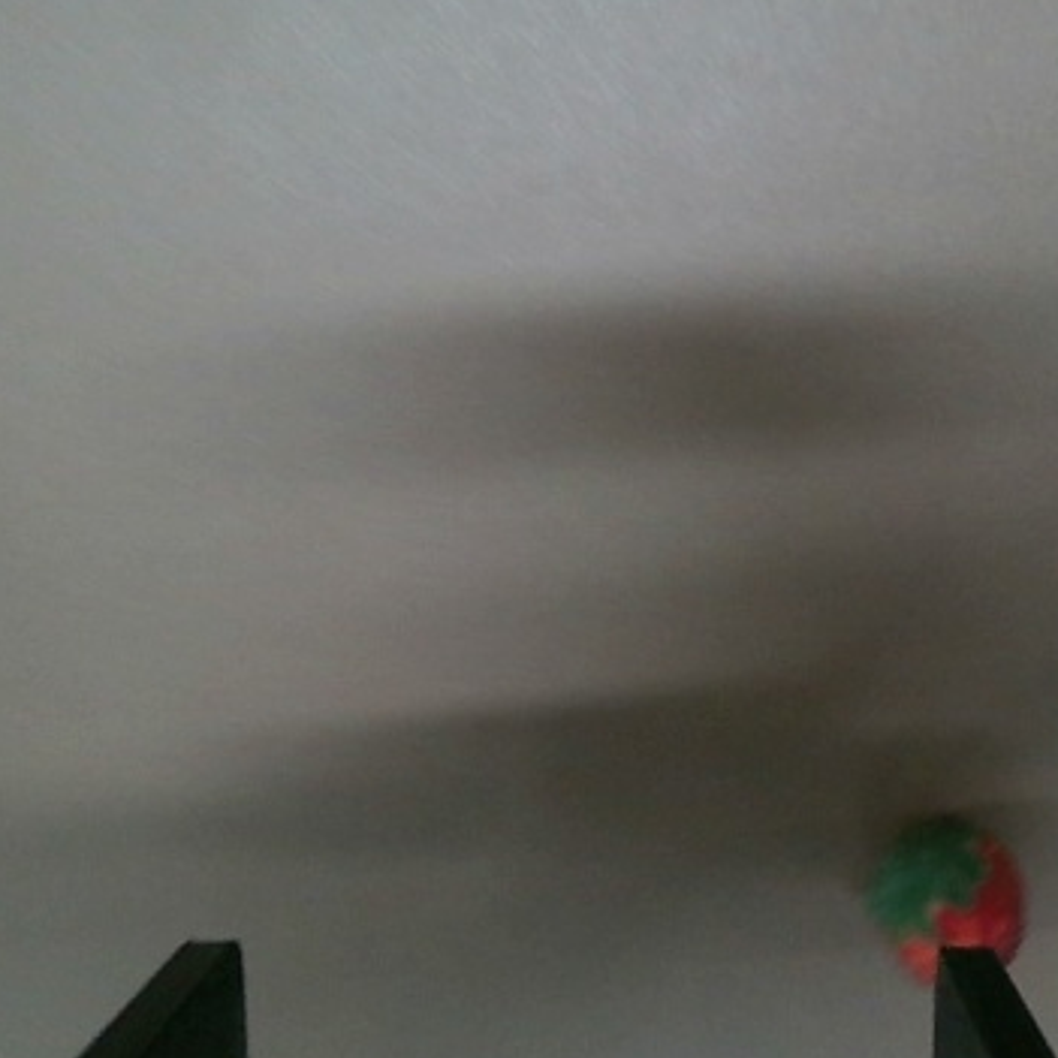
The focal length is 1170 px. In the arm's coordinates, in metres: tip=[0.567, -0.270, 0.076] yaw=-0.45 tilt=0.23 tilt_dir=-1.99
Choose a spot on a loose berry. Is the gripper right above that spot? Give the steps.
Loose berry: pixel (947, 899)
Where the gripper would land: (612, 710)
Error right in the image ≈ 0.066 m
Error up in the image ≈ -0.034 m
Image right, in the arm's axes = (cos(yaw), sin(yaw)) = (cos(-0.45), sin(-0.45)) = (0.900, -0.435)
Image up, in the arm's axes = (-sin(yaw), cos(yaw)) = (0.435, 0.900)
Move = error right · image right + error up · image up = 0.066 · (0.900, -0.435) + (-0.034) · (0.435, 0.900) = (0.045, -0.059) m
Goal = tip + move = (0.567, -0.270) + (0.045, -0.059) = (0.612, -0.329) m
Length of the move = √(0.045² + (-0.059)²) = 0.074 m
Lined up (within 0.02 m)? 0.074 ≥ 0.02, so no
